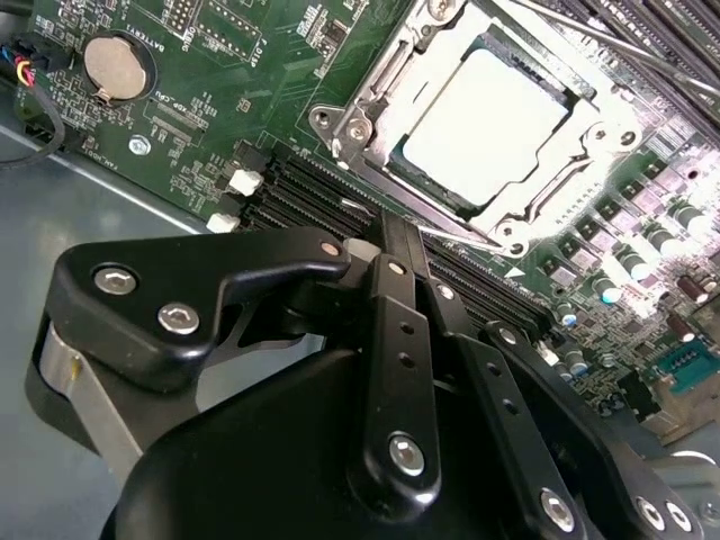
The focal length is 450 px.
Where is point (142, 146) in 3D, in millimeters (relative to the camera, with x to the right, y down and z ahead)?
(-81, -45, 166)

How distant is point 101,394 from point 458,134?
12.9 cm

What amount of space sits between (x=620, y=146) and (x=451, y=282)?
81 mm

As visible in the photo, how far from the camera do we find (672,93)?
0.483 feet

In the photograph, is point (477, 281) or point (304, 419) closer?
point (304, 419)

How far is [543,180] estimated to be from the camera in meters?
0.162

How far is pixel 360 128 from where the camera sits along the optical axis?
0.155 m

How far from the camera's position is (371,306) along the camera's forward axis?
97mm

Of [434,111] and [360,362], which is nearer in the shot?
[360,362]

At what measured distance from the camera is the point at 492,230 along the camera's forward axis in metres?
0.175

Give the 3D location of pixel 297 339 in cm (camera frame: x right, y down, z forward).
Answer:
(-1.5, 1.8, 11.0)

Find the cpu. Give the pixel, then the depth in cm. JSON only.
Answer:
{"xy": [484, 125], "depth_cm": 14.9}

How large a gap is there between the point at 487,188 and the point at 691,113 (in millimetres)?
71

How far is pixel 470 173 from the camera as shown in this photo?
0.523 ft

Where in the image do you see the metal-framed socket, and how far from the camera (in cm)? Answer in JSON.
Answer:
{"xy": [350, 125], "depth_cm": 15.4}

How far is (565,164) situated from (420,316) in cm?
9.7

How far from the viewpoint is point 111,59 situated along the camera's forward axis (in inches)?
5.69

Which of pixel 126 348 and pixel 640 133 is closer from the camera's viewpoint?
pixel 126 348

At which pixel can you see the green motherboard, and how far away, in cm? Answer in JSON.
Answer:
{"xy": [226, 91], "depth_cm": 15.5}

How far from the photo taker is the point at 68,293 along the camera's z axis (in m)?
0.068
